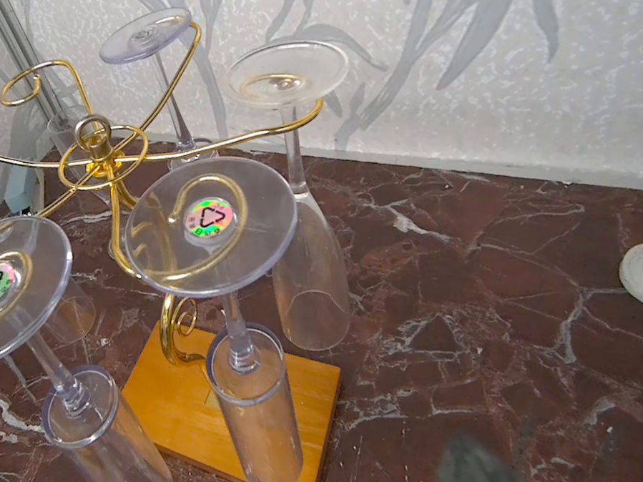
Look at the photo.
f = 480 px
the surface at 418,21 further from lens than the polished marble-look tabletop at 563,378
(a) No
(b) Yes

(b) Yes

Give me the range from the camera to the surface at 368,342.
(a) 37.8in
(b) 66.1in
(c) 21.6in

(c) 21.6in

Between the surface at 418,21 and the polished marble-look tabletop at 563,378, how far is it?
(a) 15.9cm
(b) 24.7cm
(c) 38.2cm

(c) 38.2cm

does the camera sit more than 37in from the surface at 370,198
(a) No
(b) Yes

(a) No

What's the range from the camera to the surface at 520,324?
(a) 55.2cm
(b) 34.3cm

(a) 55.2cm

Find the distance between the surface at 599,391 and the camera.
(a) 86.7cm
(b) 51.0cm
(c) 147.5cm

(b) 51.0cm

